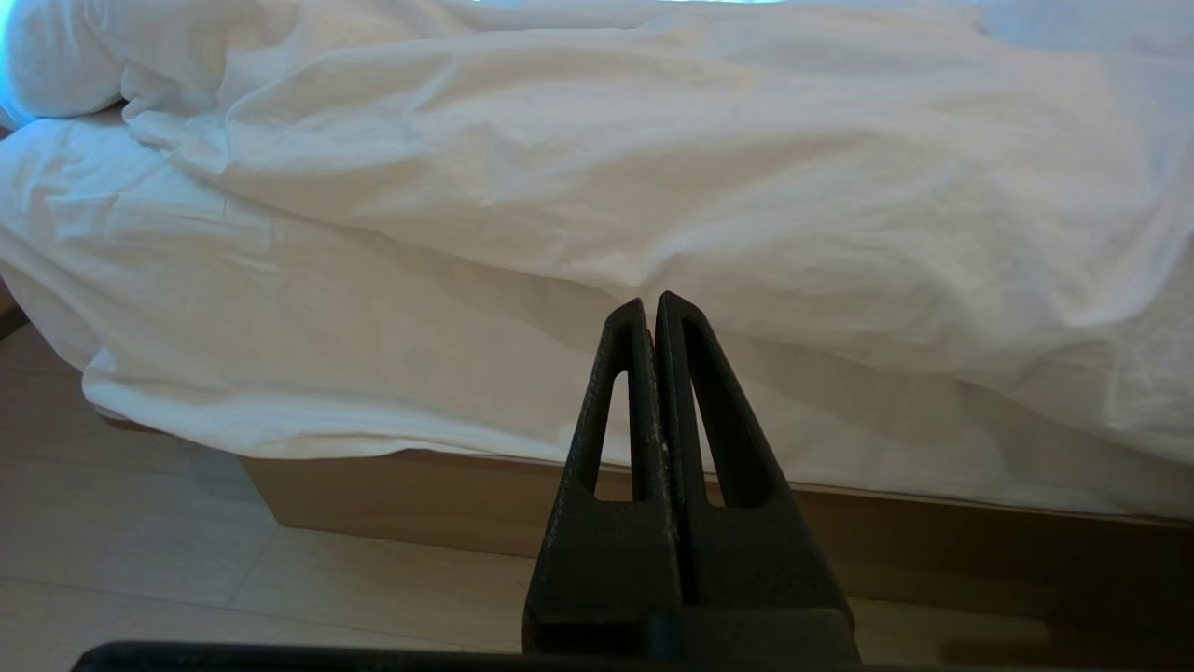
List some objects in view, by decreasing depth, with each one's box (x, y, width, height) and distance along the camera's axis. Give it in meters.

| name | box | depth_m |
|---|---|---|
| white bed sheet | [0, 113, 1194, 405] | 0.563 |
| bed | [0, 0, 1194, 518] | 0.352 |
| white duvet | [4, 0, 1190, 464] | 0.350 |

